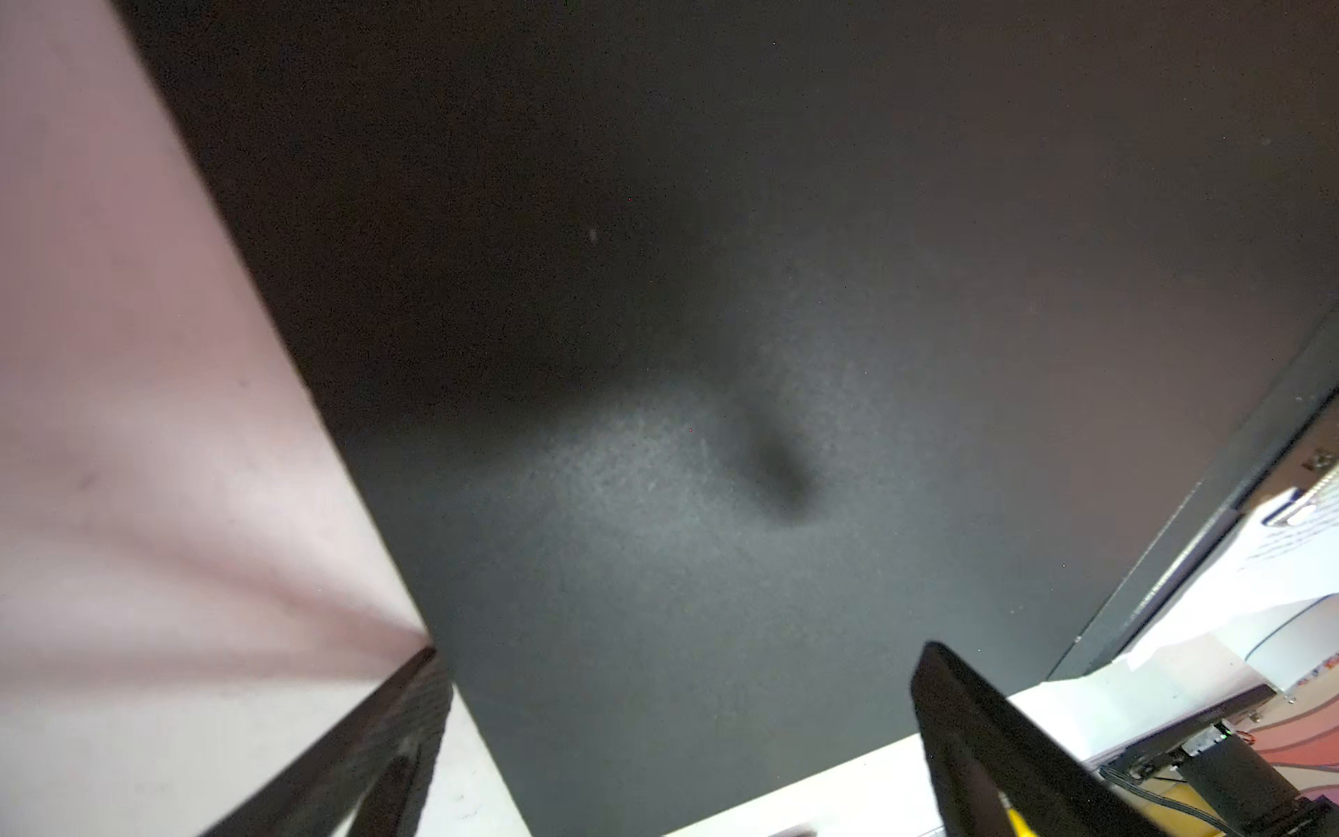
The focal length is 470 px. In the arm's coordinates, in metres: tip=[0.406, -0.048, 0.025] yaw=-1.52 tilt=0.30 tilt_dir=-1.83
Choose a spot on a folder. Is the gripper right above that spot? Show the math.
Folder: at (653, 290)
Spot straight below the gripper: (646, 608)
Gap right in the image ~ 0.002 m
Gap up in the image ~ 0.071 m
Image right, in the arm's axes = (cos(yaw), sin(yaw)) = (cos(-1.52), sin(-1.52)) = (0.051, -0.999)
Image up, in the arm's axes = (-sin(yaw), cos(yaw)) = (0.999, 0.051)
Move = gap right * image right + gap up * image up = 0.002 * (0.051, -0.999) + 0.071 * (0.999, 0.051) = (0.071, 0.002) m
New position = tip + move = (0.406, -0.048) + (0.071, 0.002) = (0.477, -0.046) m
Length of the move = sqrt(0.071**2 + 0.002**2) = 0.071 m
Lined up (within 0.02 m)? 0.071 >= 0.02, so no
